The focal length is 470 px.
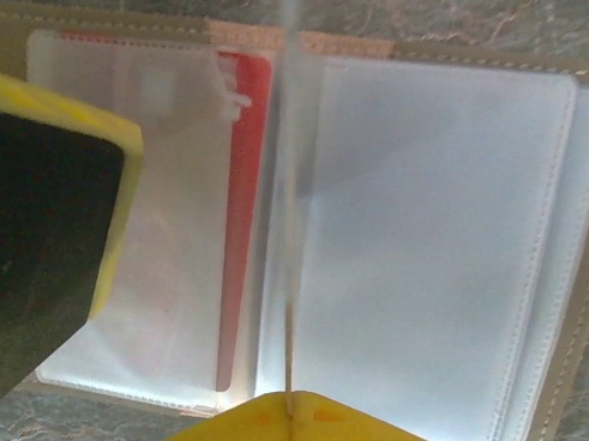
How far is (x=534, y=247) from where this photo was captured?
114mm

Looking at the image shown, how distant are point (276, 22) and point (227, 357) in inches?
3.36

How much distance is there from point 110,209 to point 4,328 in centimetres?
2.3

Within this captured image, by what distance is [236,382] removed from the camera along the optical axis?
0.125m

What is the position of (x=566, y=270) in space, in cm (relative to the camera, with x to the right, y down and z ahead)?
(6.7, 1.2, 11.5)

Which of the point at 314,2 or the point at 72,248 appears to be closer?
the point at 72,248

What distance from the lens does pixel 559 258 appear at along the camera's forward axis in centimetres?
11.4

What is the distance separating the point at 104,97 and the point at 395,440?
10.5 centimetres

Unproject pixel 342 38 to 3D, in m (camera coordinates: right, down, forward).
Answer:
(0.011, -0.043, 0.111)

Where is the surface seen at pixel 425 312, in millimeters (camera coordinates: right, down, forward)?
(33, 23, 118)

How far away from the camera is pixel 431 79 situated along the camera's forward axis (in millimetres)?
110

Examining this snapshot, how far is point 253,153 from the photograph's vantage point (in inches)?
4.59

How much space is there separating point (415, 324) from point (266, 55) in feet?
0.249

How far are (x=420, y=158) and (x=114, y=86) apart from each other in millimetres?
79

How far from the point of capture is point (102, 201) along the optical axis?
72 mm

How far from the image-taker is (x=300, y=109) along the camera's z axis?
114mm

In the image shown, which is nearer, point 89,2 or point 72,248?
point 72,248

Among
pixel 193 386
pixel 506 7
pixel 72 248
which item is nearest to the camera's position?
pixel 72 248

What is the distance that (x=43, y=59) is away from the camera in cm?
12.1

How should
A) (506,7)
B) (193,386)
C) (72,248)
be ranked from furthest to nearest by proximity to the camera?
1. (193,386)
2. (506,7)
3. (72,248)

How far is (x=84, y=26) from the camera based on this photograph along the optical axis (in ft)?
0.388

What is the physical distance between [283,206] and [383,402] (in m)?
0.059

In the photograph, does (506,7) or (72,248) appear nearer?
(72,248)
